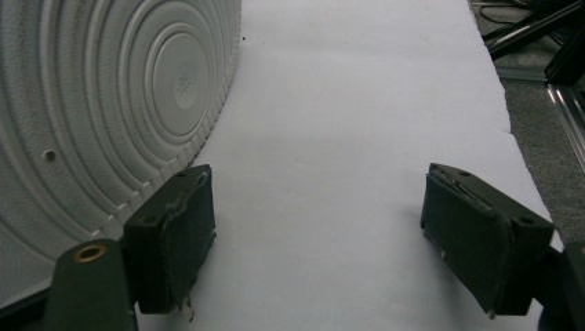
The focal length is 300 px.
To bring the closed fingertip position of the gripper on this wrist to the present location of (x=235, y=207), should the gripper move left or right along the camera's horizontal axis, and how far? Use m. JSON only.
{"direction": "left", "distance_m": 0.030}

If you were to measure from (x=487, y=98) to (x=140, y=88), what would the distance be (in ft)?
0.494

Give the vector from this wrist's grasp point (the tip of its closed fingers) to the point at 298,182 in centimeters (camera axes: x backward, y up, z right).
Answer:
(-0.8, -0.1, -0.6)

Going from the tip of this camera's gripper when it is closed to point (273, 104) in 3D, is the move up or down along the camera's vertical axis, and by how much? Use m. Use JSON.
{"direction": "up", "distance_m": 0.037}

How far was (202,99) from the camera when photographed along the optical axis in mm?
124

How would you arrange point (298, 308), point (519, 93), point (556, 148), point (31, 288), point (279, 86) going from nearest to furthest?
1. point (31, 288)
2. point (298, 308)
3. point (279, 86)
4. point (556, 148)
5. point (519, 93)

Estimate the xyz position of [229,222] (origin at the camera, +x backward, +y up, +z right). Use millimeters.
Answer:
(-111, -21, -23)

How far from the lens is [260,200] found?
0.382 ft

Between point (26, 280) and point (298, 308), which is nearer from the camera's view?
point (26, 280)

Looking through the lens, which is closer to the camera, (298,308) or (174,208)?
(174,208)

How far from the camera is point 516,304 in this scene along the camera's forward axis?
0.064 meters

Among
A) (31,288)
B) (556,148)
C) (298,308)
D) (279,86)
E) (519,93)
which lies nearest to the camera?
(31,288)

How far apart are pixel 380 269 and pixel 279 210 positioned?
0.041 m

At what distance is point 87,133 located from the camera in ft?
0.247

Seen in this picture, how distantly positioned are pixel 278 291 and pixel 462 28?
18.6 cm

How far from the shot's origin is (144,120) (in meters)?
0.093

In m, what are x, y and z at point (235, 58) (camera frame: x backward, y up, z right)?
(-0.155, 0.055, -0.029)

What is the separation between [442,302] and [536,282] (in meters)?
0.035

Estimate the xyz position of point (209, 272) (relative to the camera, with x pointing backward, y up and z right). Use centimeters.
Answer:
(-10.1, -3.6, -2.8)

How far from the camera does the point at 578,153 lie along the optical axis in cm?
89.7

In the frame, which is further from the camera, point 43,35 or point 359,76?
point 359,76

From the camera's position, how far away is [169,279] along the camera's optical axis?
0.064 meters

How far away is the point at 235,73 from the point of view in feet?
0.536

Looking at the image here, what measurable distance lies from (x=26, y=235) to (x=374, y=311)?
93 mm

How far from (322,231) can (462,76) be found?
0.376ft

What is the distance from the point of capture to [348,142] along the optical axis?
0.432ft

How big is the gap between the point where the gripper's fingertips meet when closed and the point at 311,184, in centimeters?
0.8
